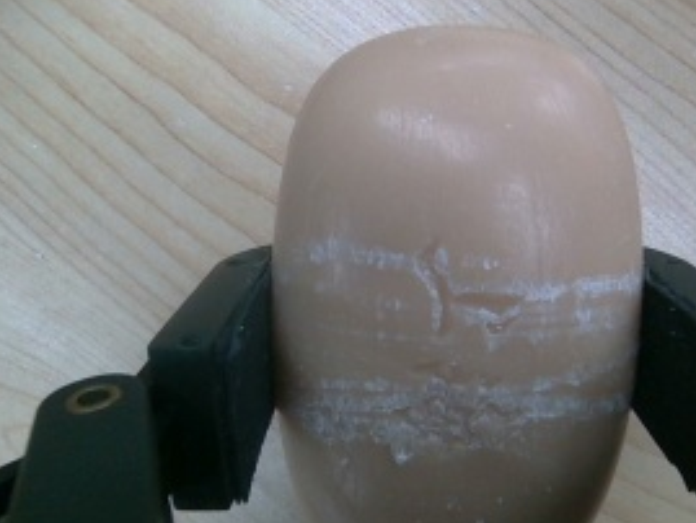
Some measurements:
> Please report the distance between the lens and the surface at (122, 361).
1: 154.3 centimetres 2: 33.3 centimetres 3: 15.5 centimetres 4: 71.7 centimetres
3
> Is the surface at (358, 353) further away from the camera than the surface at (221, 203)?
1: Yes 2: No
2
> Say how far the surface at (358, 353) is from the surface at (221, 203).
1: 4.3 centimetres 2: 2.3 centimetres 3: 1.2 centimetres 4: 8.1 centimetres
4
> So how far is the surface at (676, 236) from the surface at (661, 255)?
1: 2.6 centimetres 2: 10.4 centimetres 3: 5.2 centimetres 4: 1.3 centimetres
3
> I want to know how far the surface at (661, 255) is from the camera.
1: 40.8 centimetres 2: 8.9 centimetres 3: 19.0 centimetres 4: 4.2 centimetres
2
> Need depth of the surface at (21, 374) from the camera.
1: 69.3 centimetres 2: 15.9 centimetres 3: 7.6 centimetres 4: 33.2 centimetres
2
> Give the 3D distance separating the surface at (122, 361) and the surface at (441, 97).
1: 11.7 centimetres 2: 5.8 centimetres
1
